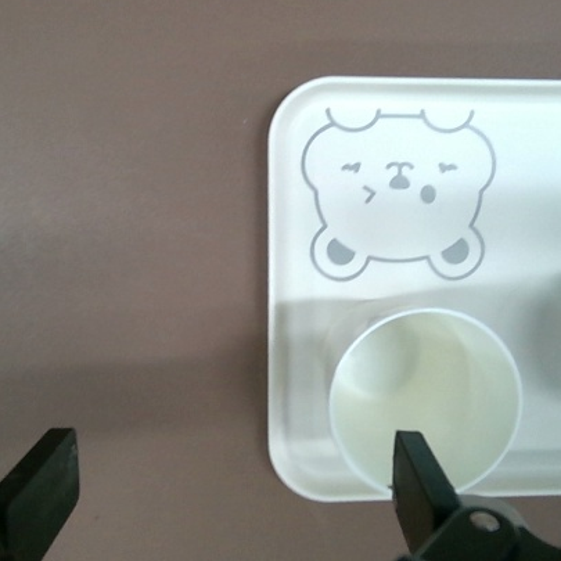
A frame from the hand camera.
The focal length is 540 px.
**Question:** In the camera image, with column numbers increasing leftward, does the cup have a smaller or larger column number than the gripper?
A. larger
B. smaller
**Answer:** B

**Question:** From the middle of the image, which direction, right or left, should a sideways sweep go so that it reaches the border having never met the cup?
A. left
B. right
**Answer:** A

